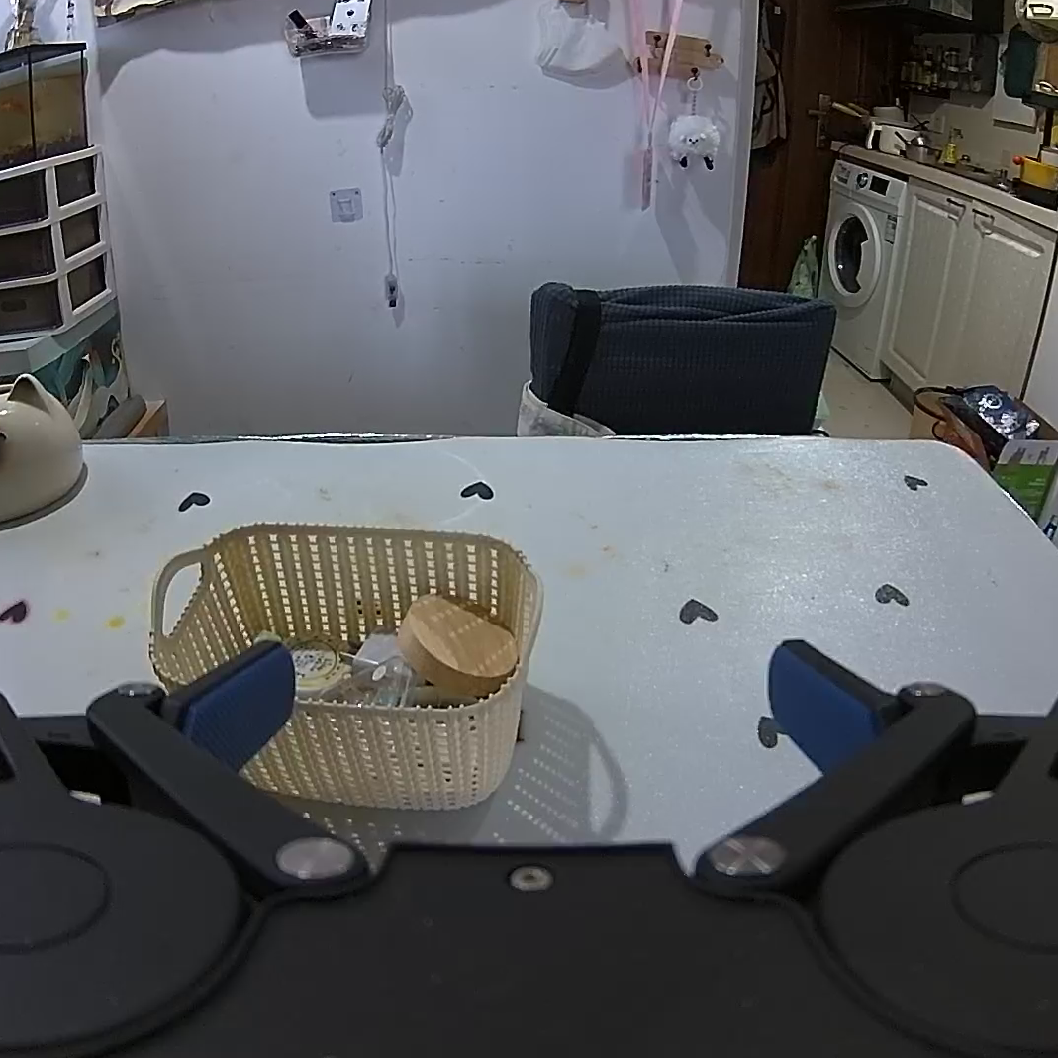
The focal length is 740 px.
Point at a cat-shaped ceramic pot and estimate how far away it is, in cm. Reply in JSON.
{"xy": [0, 463], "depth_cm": 53.5}
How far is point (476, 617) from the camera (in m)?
0.43
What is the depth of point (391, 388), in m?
1.32
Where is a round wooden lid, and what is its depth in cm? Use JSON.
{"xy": [458, 646], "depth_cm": 39.2}
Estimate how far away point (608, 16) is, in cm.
100.9
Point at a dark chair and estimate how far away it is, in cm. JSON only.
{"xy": [681, 361], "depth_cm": 84.5}
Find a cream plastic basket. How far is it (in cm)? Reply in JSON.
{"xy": [384, 752], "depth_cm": 31.7}
